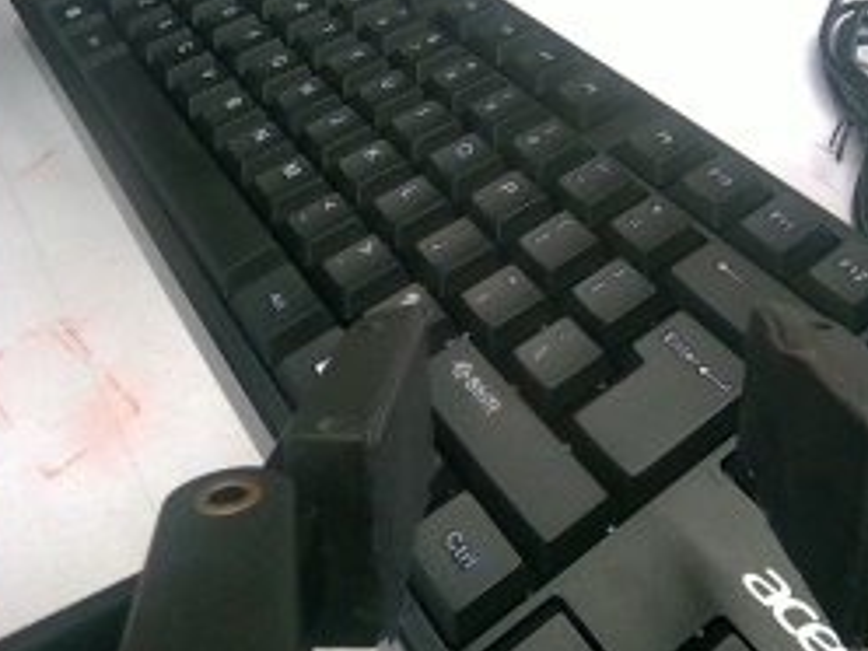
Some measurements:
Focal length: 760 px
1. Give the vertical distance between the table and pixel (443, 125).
Its height is 22 mm.
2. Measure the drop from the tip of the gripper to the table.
The drop is 52 mm.
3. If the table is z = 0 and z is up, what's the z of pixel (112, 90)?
It's 17 mm up.
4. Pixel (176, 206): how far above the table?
It's 17 mm up.
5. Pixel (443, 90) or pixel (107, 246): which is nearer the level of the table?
It's pixel (107, 246).
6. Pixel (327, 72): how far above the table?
Its height is 19 mm.
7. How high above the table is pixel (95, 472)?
It's 0 mm up.
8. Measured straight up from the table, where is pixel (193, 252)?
It's 16 mm up.
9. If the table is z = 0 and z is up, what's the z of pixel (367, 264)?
Its height is 21 mm.
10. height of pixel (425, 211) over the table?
It's 22 mm up.
